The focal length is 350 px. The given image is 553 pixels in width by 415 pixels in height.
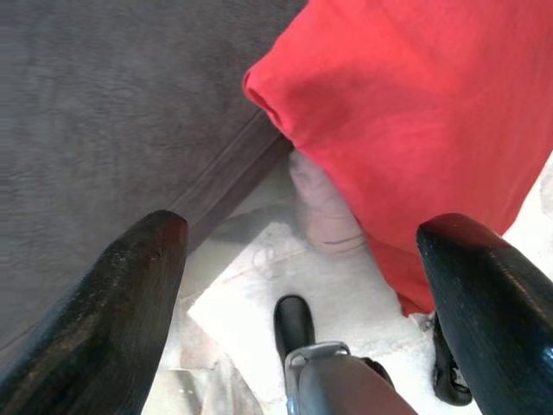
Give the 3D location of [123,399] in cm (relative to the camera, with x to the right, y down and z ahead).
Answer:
(-2.8, 3.5, 6.4)

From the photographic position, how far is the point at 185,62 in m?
0.244

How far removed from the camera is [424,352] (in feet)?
2.099

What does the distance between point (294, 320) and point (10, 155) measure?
0.500 metres

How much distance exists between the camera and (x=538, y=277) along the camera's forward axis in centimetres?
6.4

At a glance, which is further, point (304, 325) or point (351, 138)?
point (304, 325)

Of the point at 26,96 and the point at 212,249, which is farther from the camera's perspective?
the point at 212,249

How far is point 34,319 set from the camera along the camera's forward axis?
0.872 feet

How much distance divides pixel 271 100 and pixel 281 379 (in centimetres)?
56.3

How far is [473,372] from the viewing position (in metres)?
0.075

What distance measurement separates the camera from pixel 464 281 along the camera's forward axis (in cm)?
7.6

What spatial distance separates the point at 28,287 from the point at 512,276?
0.300 m

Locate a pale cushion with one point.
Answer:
[325,212]

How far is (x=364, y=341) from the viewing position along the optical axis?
643 mm

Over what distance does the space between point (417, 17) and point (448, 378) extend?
0.627m

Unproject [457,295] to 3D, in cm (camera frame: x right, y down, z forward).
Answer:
(4.1, 2.0, 7.9)

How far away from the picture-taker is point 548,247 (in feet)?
2.171

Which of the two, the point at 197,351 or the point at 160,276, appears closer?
the point at 160,276
